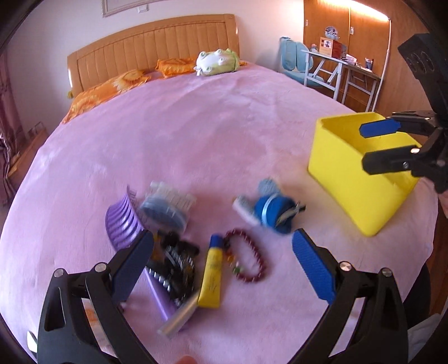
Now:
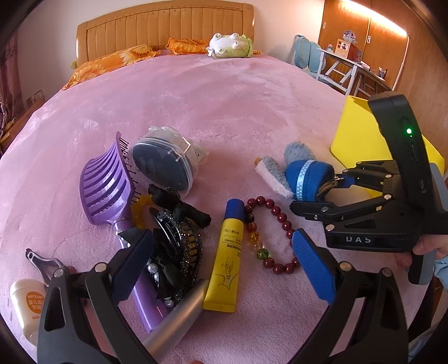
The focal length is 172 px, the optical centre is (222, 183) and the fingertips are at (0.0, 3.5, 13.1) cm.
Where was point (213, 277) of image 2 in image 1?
[203, 286]
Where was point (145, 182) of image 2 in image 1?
[154, 228]
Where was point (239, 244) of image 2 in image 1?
[219, 264]
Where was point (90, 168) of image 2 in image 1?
[111, 216]
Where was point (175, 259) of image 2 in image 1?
[179, 276]
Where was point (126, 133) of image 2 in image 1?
[132, 181]
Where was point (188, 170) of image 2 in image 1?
[182, 218]
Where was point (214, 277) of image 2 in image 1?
[203, 286]
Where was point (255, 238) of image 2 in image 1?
[231, 259]
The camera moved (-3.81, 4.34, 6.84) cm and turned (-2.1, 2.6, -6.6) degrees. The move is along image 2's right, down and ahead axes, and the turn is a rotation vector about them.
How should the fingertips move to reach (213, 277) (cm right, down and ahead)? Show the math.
Same point in image 1: (203, 286)
Lens distortion: too large to triangulate
Depth ≈ 11.2 cm
Right of the camera ≈ -0.7 cm
Down from the camera ≈ 6.8 cm
Offset = (right, down, depth) - fingertips = (-0.7, 6.8, 11.2) - (0.0, 3.5, 13.1) = (-0.7, 3.3, -1.9) cm
Is that point where the fingertips would close? no
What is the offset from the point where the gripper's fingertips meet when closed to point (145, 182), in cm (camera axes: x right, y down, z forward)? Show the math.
Same point in image 1: (154, 228)
Lens distortion: too large to triangulate
Depth ≈ 16.3 cm
Right of the camera ≈ -7.9 cm
Down from the camera ≈ -0.1 cm
Offset = (right, down, depth) - fingertips = (-7.9, -0.1, 16.3) - (0.0, 3.5, 13.1) = (-7.9, -3.6, 3.2) cm
Is that point where the fingertips would close? no
